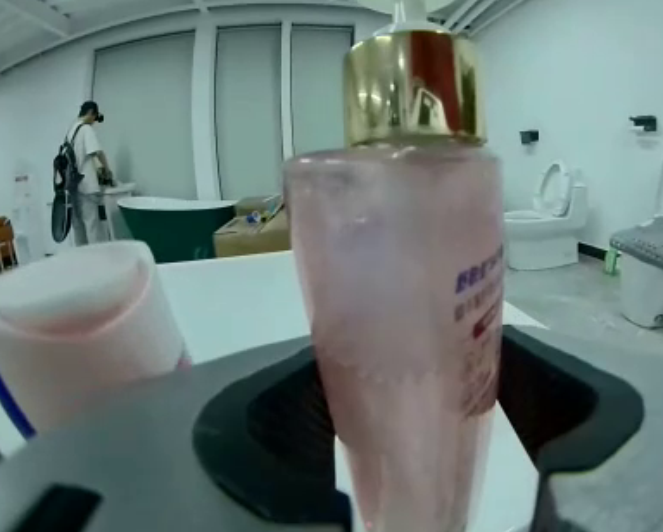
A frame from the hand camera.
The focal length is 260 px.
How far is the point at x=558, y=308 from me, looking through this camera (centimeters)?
Approximately 115.7 cm.
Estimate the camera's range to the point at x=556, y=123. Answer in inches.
It's roughly 59.1 in from the lens.
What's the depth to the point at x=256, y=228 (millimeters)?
Maybe 1752 mm.
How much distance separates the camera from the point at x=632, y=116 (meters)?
The camera is 0.797 m from the point at x=632, y=116.
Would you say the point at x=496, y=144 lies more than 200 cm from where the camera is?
Yes
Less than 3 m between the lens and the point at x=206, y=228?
Yes
